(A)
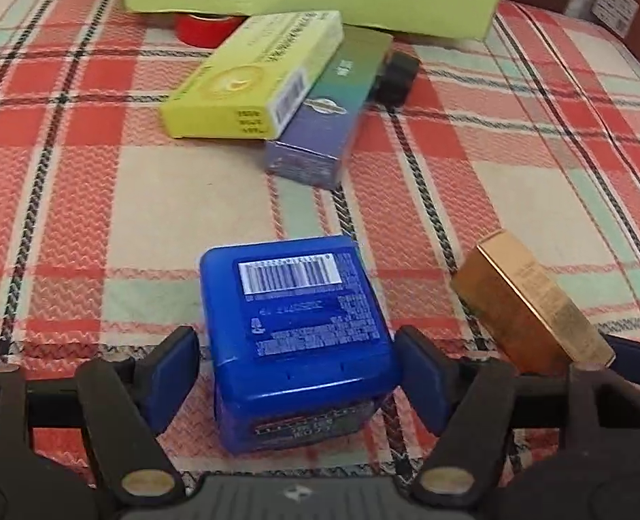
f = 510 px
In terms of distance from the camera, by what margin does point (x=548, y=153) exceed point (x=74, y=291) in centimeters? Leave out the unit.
12.9
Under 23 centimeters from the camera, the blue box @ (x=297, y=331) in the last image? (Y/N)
Y
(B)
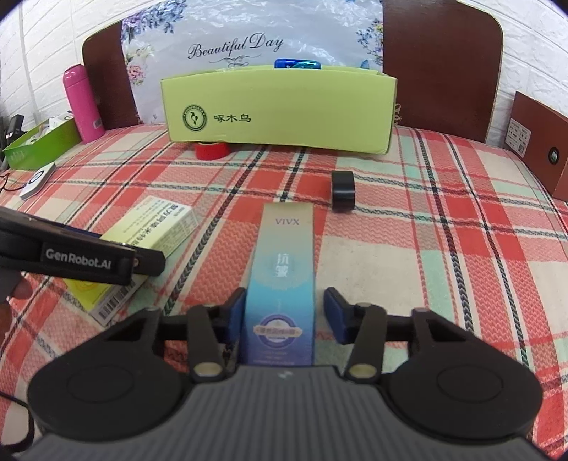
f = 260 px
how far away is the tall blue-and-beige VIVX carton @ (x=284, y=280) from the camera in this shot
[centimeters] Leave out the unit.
13.5
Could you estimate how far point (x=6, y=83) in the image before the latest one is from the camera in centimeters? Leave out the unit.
26.0
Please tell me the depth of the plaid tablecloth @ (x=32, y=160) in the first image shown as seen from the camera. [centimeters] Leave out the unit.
23.1
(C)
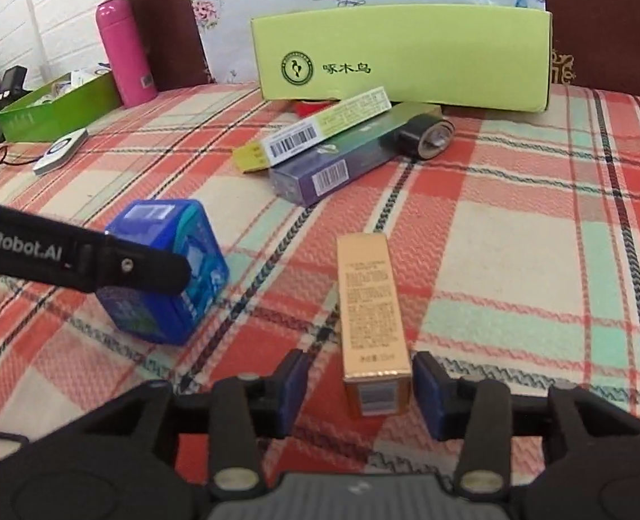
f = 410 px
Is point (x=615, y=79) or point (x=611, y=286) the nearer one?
point (x=611, y=286)
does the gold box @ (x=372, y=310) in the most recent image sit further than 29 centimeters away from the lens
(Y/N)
N
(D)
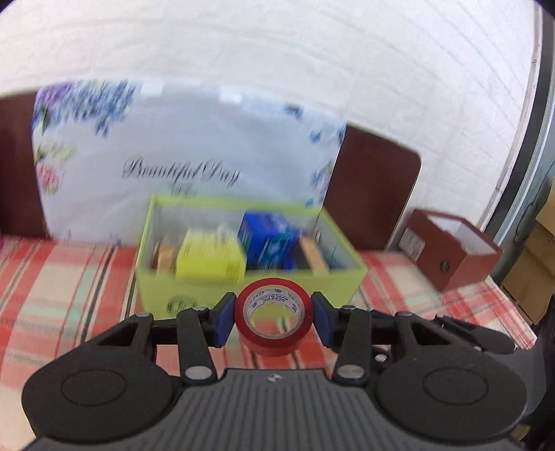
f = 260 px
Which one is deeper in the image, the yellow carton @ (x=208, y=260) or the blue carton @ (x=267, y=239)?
blue carton
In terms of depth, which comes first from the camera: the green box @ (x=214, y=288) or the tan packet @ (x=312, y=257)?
green box
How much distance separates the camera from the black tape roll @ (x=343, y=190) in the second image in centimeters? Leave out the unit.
21.0
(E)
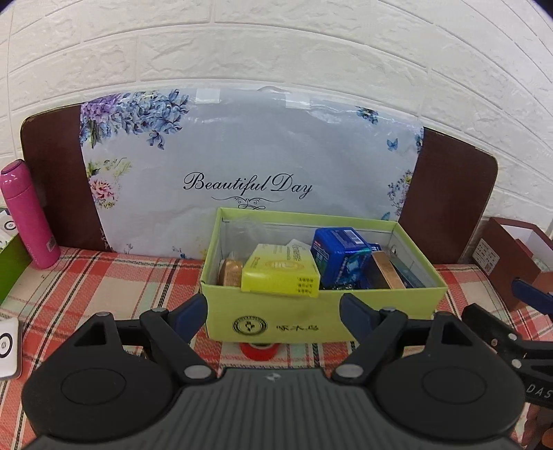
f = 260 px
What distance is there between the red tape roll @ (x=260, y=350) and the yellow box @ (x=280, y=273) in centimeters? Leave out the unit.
11.7
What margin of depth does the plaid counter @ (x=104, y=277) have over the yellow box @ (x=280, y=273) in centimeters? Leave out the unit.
12.1
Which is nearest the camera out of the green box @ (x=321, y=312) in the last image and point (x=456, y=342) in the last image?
point (x=456, y=342) in the last image
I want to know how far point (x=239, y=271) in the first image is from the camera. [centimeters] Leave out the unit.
14.9
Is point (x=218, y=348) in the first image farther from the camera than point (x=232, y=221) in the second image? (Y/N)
N
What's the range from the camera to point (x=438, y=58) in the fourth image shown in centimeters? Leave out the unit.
34.6
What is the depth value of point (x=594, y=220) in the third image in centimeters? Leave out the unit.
21.9
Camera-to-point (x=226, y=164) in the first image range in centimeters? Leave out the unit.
25.6
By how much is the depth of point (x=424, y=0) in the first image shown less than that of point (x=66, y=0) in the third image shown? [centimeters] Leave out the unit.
30.5
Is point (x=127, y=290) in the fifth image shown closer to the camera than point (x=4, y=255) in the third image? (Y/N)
N
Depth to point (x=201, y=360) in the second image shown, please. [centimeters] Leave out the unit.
6.1
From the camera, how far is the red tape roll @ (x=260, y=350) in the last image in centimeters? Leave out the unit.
27.0
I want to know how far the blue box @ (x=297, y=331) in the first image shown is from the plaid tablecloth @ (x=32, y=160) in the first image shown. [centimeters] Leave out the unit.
18.5
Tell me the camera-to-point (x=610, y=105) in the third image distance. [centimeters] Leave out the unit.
32.4
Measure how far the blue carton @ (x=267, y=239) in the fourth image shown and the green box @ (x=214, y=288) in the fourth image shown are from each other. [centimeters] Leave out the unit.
9.4
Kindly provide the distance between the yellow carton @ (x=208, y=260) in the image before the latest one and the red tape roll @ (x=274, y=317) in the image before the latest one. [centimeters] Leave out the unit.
14.2
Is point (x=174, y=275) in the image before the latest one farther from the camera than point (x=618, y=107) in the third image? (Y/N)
N
